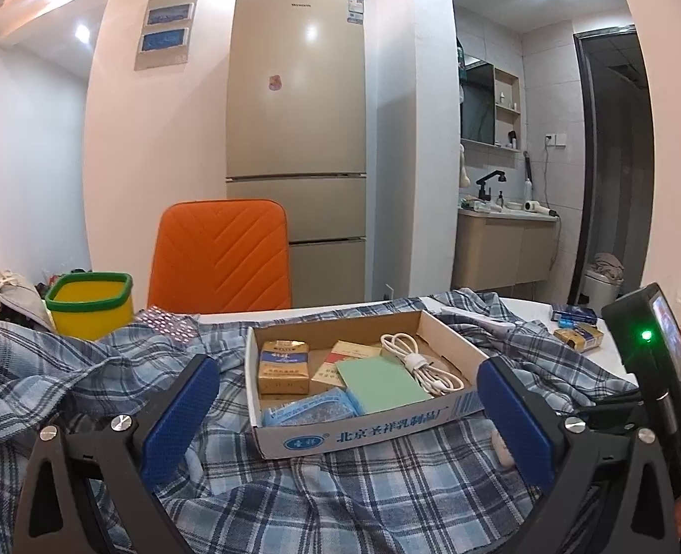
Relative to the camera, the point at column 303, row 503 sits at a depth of 182 mm.
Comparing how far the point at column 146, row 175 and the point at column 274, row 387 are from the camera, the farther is the point at column 146, row 175.
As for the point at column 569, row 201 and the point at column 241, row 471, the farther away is the point at column 569, row 201.
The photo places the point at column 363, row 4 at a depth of 886 mm.
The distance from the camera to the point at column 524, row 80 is 1678 mm.
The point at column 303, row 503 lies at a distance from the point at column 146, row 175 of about 1669 mm.
